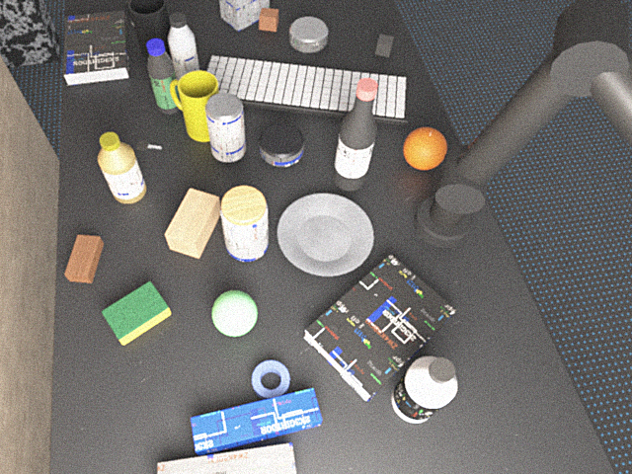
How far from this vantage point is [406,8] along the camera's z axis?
264.8 cm

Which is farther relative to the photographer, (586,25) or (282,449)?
(282,449)

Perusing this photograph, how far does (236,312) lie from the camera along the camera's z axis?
2.510ft

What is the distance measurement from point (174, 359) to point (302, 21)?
2.577 ft

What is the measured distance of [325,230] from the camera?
92.2cm

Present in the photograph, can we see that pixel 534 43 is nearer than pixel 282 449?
No

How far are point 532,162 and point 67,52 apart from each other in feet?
5.887

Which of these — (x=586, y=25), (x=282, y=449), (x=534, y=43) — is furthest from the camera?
(x=534, y=43)

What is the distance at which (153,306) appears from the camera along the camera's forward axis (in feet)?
2.621

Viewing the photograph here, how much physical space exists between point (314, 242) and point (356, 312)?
0.509ft

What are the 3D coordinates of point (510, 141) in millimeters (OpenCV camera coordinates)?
(253, -125, 703)

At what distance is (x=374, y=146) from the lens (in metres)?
1.032

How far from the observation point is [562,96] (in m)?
0.626

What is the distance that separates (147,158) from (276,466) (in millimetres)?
605

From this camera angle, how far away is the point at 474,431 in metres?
0.771

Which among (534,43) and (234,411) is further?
(534,43)

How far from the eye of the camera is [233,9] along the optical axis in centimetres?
114.0

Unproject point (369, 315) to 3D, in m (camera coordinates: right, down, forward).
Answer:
(0.083, 0.122, 0.818)

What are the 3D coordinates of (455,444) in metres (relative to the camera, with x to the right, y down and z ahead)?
(0.198, 0.296, 0.759)

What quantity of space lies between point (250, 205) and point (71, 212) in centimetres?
35.9

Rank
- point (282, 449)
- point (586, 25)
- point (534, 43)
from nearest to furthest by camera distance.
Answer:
point (586, 25), point (282, 449), point (534, 43)

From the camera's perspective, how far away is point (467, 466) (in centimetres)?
74.6

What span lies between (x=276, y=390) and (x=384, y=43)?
30.47 inches
